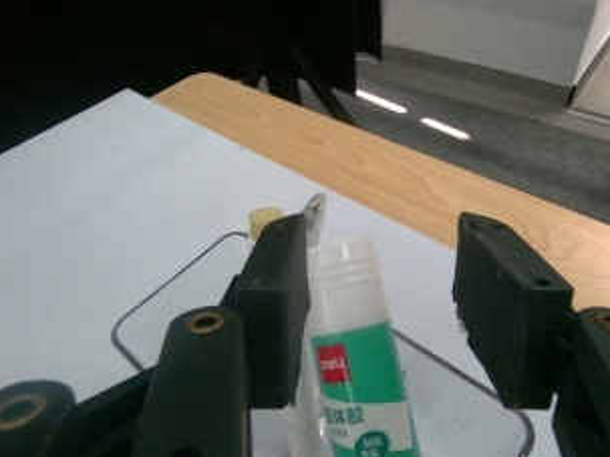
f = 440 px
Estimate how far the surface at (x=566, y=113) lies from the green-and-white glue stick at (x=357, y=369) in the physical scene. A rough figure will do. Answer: 1.6 m
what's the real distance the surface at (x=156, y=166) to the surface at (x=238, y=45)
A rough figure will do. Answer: 1.0 m
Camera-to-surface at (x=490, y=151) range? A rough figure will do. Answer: 1.3 m
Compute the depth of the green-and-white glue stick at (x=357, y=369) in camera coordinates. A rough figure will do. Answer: 0.1 m
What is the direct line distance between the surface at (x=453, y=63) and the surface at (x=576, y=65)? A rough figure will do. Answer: 0.4 m
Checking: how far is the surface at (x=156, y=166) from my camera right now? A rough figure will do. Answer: 0.4 m
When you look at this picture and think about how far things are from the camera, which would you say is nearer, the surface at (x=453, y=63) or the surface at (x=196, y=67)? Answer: the surface at (x=196, y=67)
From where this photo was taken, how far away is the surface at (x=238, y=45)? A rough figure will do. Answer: 1.3 m
